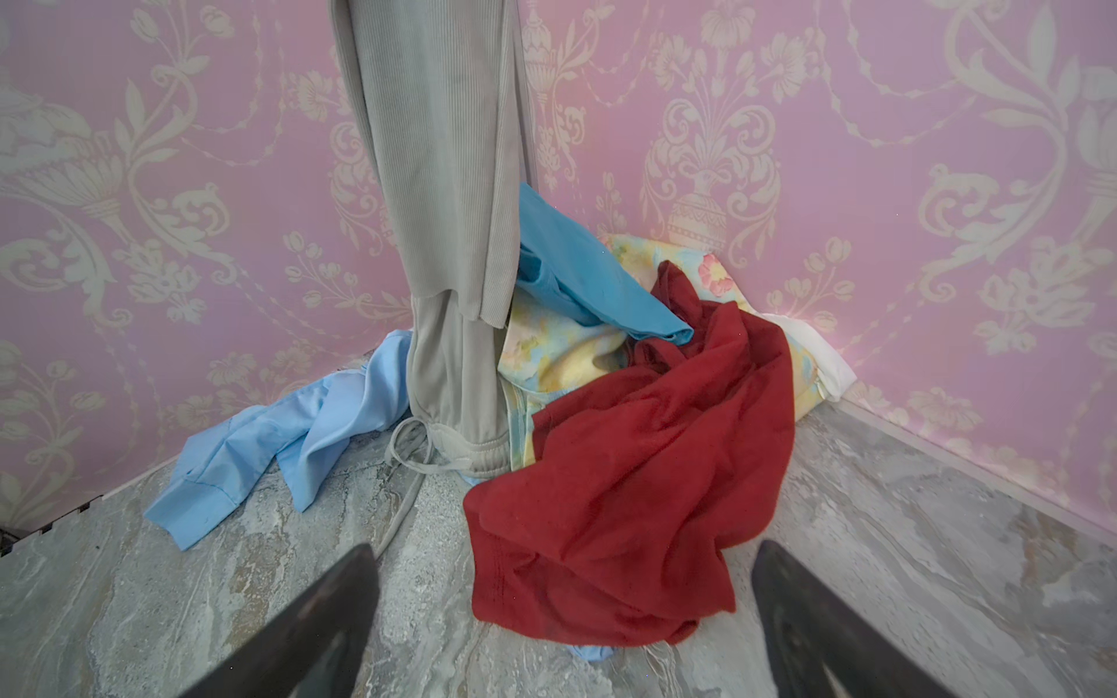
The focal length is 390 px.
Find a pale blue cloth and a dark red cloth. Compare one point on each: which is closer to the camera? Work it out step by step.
Pale blue cloth: at (300, 430), depth: about 40.6 cm
Dark red cloth: at (603, 531), depth: about 25.1 cm
Depths: 25.1 < 40.6
Closer to the camera: dark red cloth
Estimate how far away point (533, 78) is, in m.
0.570
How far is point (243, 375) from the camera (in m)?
0.516
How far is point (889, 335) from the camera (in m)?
0.375
